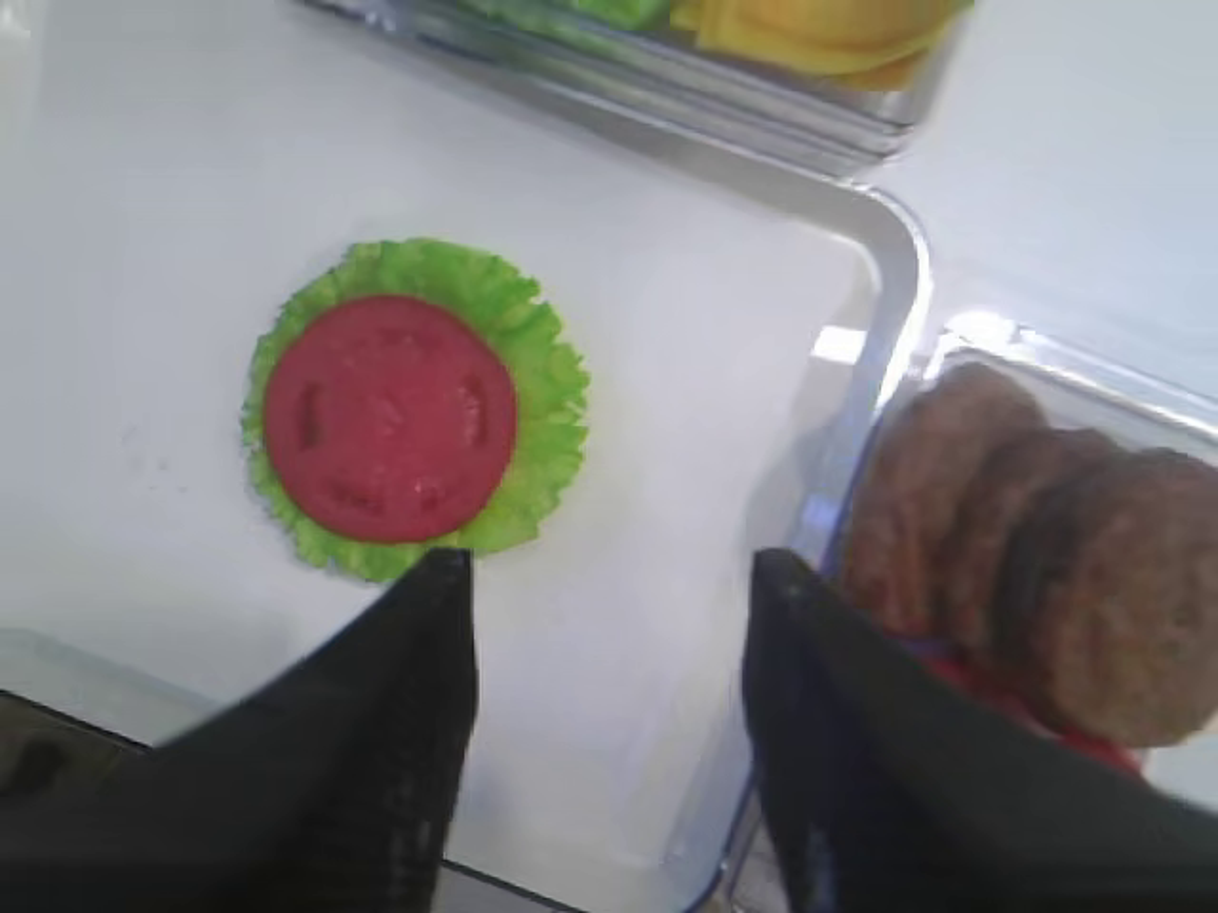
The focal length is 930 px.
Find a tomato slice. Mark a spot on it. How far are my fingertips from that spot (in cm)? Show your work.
Where the fingertips would meet: pixel (611, 618), depth ~ 12.2 cm
Tomato slice: pixel (391, 404), depth ~ 30.6 cm
Ahead = object depth - fingertip depth = 30.6 - 12.2 = 18.4 cm
Right of the fingertips ~ -7.3 cm
Down from the fingertips ~ -3.3 cm
Straight-line distance = sqrt(ahead**2 + right**2 + down**2) = sqrt(18.4**2 + (-7.3)**2 + (-3.3)**2) = 20.1 cm
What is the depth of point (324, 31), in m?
0.33
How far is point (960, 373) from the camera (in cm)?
27.1
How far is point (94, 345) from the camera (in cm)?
33.9
